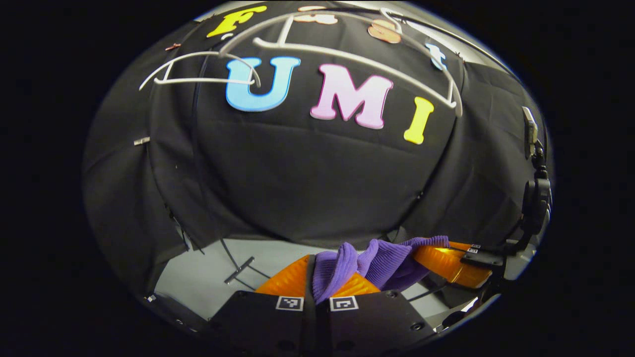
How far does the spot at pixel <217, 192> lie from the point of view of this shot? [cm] about 75.2 cm
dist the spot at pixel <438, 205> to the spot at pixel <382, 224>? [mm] about 452 mm
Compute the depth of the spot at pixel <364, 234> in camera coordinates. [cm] about 109.0 cm
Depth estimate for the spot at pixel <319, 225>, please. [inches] about 37.7 in
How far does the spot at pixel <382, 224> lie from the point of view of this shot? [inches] about 41.9 in
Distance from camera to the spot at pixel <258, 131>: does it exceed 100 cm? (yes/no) no
